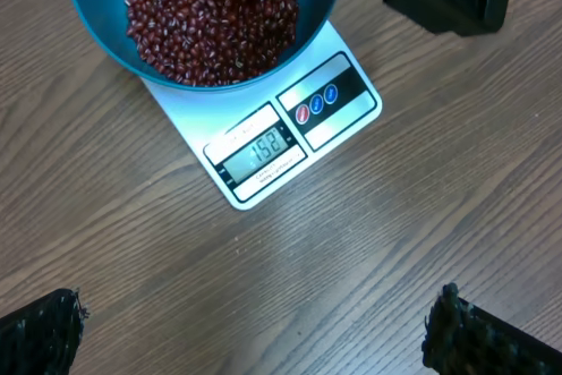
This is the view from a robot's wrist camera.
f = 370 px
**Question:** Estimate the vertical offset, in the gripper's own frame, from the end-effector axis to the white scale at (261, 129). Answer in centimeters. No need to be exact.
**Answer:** Down: 2 centimeters.

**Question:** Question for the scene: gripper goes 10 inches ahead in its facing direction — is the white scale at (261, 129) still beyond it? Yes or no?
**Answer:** No.

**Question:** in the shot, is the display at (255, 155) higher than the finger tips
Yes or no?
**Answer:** Yes.

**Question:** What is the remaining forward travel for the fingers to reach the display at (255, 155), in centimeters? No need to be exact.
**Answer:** ~21 centimeters.

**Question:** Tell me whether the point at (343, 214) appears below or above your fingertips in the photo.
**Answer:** Above.

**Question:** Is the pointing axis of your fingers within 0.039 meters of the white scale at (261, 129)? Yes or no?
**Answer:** Yes.

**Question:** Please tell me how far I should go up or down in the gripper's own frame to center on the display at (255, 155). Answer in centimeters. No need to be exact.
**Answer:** Down: 4 centimeters.

